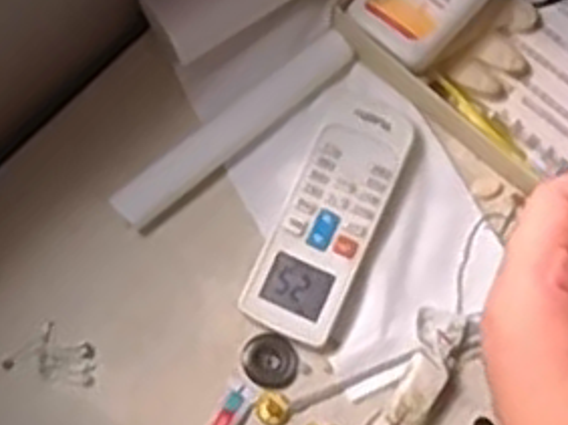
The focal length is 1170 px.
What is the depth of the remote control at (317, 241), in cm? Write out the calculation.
Edges: (382, 107), (278, 333)
Real size across the view ~ 14.8 cm
Apparent size = sqrt((382 - 278)**2 + (333 - 107)**2) = 249 px
Depth = focal length * real size / apparent size = 1170 * 14.8 / 249 = 69.5 cm
